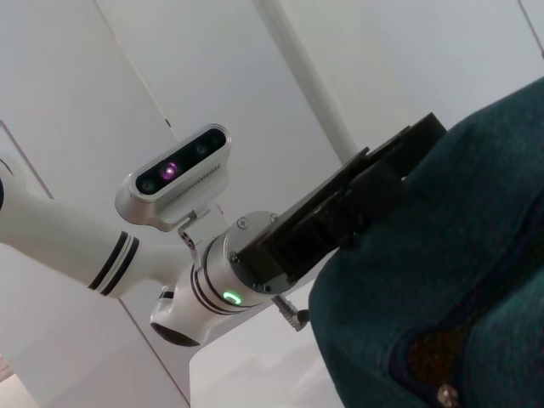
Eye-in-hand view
### How far into the scene is the spot at pixel [178, 58], counting from the camera in feet?
3.9

### what depth is the spot at pixel [308, 119] at
(Unit: feet)
4.1

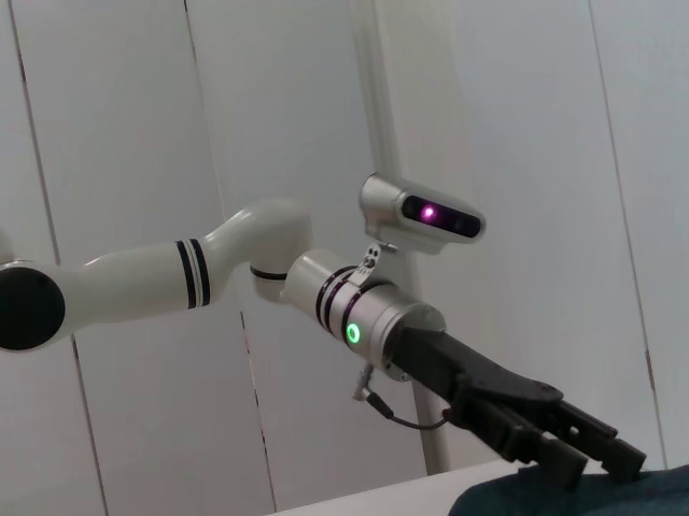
### How far into the scene is the spot at pixel [4, 415], counting from the camera in feet?
4.3

### what depth is the spot at pixel [12, 389] at
(Unit: feet)
4.3

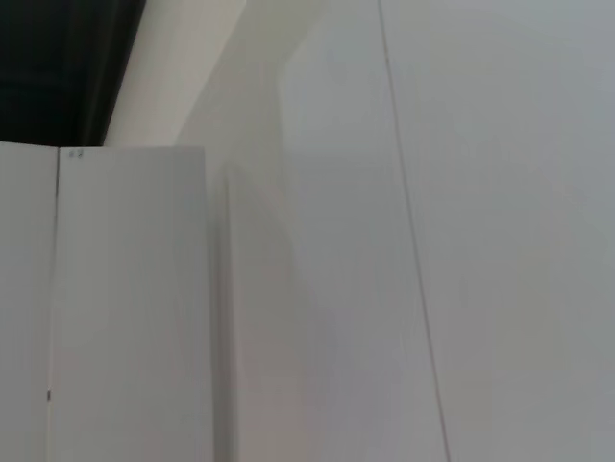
### How far into the scene is the spot at pixel [587, 310], counting from the camera in feet?
1.6

### what depth is the spot at pixel [140, 349] at
(Unit: feet)
4.0

